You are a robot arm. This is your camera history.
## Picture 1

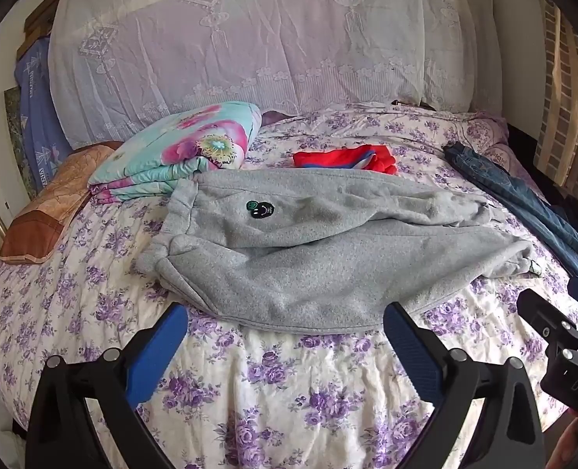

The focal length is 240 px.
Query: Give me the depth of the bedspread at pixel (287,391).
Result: The bedspread at pixel (287,391) appears at a camera distance of 20.4 cm.
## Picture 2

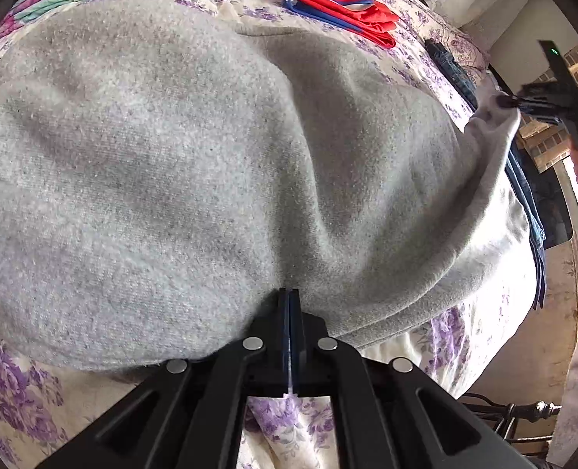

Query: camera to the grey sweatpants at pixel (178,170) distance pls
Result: The distance between the camera and the grey sweatpants at pixel (178,170) comes out to 7.6 cm.
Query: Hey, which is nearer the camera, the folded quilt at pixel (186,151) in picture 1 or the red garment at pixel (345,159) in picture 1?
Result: Looking at the folded quilt at pixel (186,151) in picture 1 and the red garment at pixel (345,159) in picture 1, what sits nearer the lens is the folded quilt.
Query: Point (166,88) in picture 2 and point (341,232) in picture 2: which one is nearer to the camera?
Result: Of the two, point (166,88) in picture 2 and point (341,232) in picture 2, the one nearest the camera is point (166,88) in picture 2.
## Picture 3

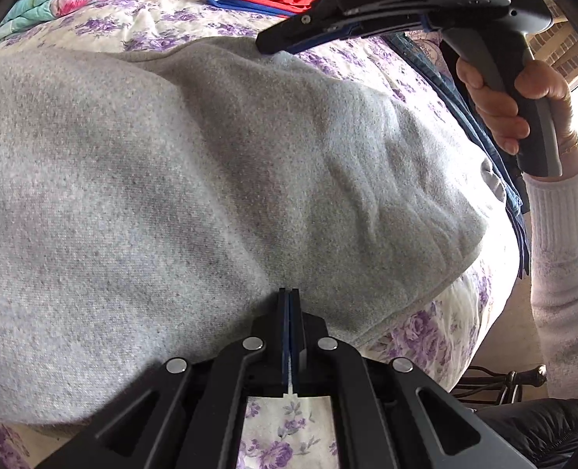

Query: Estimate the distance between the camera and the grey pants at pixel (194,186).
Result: The depth of the grey pants at pixel (194,186) is 8.8 cm.
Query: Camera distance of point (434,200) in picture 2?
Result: Point (434,200) in picture 2 lies at roughly 15.6 cm from the camera.
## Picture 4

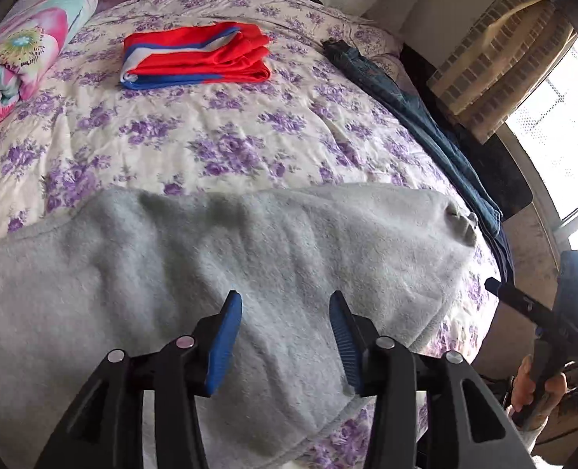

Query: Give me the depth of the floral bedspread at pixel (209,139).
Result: From the look of it, the floral bedspread at pixel (209,139) is 22.3 cm from the camera.
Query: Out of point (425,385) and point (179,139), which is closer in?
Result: Looking at point (425,385) and point (179,139), the camera sits closer to point (425,385).
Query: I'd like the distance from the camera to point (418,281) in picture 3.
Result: Point (418,281) in picture 3 has a depth from the camera of 13.3 cm.
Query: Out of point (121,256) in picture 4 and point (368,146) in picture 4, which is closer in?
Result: Comparing how far point (121,256) in picture 4 and point (368,146) in picture 4 are from the camera, the nearer is point (121,256) in picture 4.
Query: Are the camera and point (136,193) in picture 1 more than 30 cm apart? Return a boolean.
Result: true
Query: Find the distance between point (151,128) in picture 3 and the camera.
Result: The distance between the lens and point (151,128) in picture 3 is 8.0 cm.
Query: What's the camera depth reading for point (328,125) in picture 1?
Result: The distance between the camera and point (328,125) in picture 1 comes out to 70.6 cm.
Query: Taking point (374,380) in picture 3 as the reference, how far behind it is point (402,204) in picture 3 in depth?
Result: The distance from the camera to point (402,204) in picture 3 exceeds that to point (374,380) in picture 3 by 7.9 cm.
